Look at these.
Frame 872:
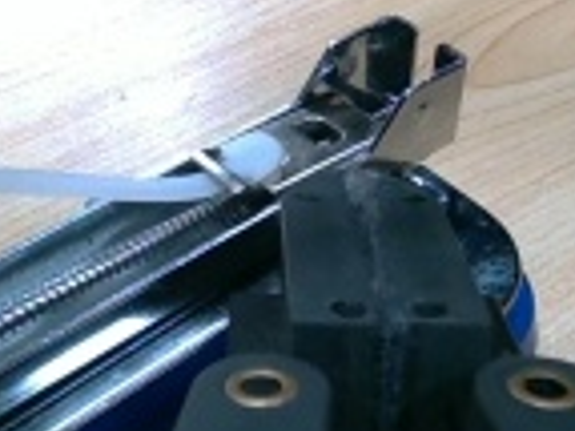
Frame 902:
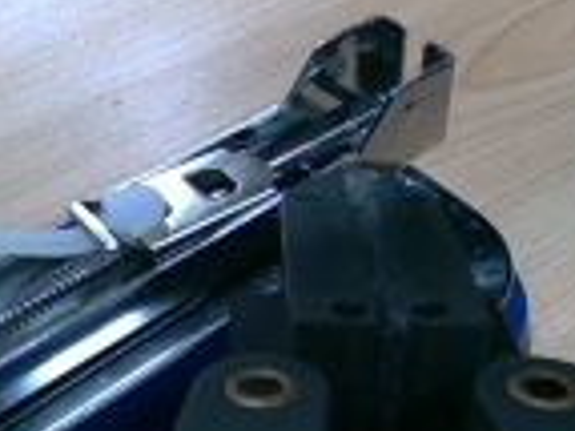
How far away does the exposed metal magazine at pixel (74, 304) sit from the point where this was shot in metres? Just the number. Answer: 0.090
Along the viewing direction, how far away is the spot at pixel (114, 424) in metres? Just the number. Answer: 0.085
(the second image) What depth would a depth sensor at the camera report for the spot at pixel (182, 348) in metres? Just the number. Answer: 0.089
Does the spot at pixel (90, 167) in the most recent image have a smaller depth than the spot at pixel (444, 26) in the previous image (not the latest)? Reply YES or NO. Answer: YES
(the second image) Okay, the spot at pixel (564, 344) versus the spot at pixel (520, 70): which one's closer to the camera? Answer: spot at pixel (564, 344)
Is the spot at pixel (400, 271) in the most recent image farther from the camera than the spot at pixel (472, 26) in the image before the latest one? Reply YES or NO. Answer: NO
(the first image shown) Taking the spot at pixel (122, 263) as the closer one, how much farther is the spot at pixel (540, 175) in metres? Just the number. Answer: 0.071
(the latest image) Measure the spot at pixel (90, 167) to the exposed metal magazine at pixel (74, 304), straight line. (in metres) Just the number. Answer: 0.077
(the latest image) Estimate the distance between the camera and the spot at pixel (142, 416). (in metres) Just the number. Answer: 0.087
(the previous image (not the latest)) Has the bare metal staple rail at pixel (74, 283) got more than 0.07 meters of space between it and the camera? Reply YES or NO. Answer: YES
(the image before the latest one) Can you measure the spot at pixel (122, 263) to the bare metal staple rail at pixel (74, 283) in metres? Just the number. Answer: 0.006
